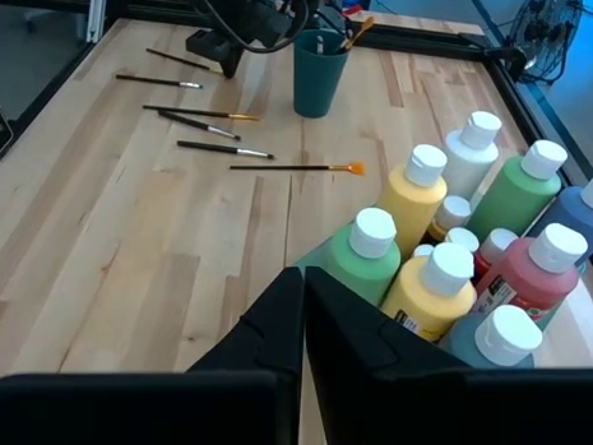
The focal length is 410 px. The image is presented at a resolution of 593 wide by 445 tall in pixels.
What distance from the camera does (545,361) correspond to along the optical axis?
40.9 cm

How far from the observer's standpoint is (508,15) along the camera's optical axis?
3265mm

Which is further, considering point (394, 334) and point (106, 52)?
point (106, 52)

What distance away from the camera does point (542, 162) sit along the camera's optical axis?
1.161 ft

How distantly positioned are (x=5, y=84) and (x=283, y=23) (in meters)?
2.023

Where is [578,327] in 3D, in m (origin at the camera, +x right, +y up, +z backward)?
(0.288, -0.107, -0.438)

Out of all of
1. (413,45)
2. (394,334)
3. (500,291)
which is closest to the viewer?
(394,334)

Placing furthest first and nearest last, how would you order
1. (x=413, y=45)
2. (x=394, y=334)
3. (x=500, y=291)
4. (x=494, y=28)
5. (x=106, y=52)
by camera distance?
(x=494, y=28), (x=413, y=45), (x=106, y=52), (x=500, y=291), (x=394, y=334)

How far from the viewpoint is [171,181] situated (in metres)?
0.501

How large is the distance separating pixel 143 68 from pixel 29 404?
2.376ft

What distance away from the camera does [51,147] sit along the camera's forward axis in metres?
0.513

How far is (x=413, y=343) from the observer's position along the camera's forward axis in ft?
0.223

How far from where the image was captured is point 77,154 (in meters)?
0.509

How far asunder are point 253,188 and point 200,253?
11.7 centimetres

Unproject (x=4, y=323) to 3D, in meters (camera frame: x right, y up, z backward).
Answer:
(-0.263, -0.091, -0.356)

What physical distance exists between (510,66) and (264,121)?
0.515m

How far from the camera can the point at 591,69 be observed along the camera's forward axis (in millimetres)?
2910

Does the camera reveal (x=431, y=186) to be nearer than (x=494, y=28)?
Yes

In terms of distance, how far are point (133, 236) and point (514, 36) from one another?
9.114 feet

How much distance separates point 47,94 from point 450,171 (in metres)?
0.563

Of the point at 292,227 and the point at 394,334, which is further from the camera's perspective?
the point at 292,227

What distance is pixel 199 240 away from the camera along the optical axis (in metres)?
0.447

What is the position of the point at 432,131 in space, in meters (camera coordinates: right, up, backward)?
(0.208, 0.139, -0.644)
